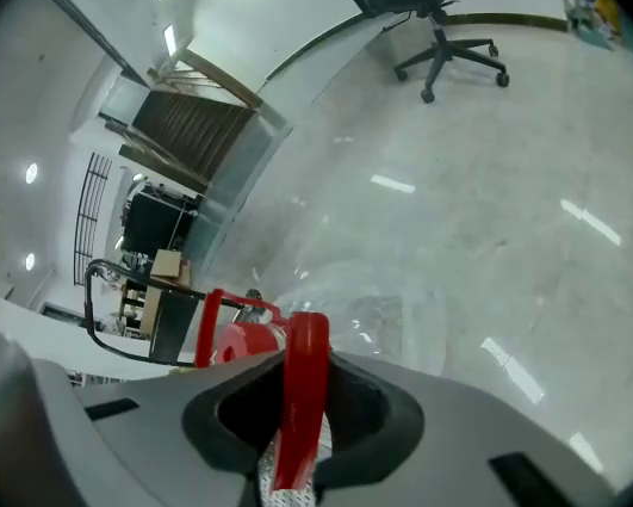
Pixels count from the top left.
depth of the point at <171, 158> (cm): 248.1
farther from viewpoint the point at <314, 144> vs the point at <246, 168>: point at <246, 168>
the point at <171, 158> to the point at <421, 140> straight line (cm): 374.3
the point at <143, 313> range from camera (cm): 102.5
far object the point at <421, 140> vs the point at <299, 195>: point at <299, 195>
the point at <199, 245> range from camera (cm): 137.7
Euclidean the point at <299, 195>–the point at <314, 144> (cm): 29.2
